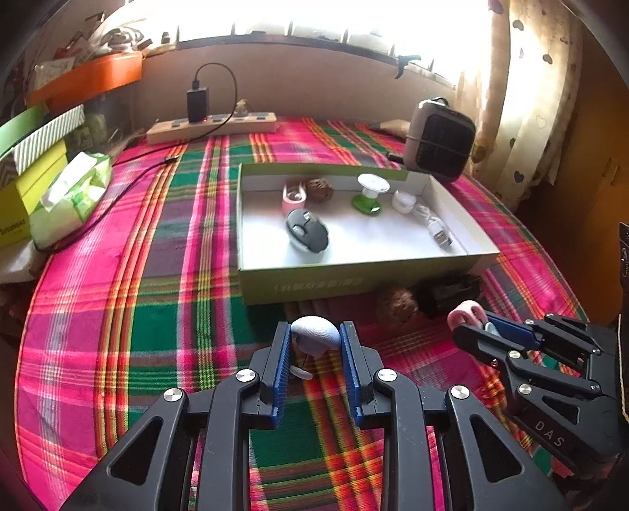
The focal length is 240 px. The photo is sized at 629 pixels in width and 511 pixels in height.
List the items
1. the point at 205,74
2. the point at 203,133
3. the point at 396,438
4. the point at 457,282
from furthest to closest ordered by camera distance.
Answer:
the point at 205,74 > the point at 203,133 > the point at 457,282 > the point at 396,438

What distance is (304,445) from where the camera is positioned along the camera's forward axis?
4.15 inches

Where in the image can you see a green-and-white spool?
(370,195)

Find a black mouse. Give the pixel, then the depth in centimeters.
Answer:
[307, 234], 18.5 centimeters

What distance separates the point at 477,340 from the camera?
120mm

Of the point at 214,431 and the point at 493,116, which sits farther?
the point at 493,116

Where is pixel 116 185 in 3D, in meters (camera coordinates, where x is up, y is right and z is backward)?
(0.112, -0.271, -0.235)

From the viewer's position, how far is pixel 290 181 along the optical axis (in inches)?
9.45

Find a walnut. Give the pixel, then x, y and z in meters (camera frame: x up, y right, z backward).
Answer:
[319,190], at (0.076, 0.006, -0.232)

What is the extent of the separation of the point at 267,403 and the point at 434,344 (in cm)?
13.7

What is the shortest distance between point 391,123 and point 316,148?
11.60 inches

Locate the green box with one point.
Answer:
[354,275]

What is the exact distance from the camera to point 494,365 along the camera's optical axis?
0.337 feet

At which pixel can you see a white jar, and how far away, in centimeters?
[404,201], 25.5 centimeters

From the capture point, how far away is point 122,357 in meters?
0.12

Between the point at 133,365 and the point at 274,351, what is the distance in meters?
0.11

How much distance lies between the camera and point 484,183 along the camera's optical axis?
0.75 meters

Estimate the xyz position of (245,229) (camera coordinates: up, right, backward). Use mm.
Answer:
(33, -61, -205)

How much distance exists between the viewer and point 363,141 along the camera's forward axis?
445 mm

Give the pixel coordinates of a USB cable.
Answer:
(436, 230)

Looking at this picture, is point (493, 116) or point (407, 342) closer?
point (407, 342)

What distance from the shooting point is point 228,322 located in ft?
0.49

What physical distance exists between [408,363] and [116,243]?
0.27 metres
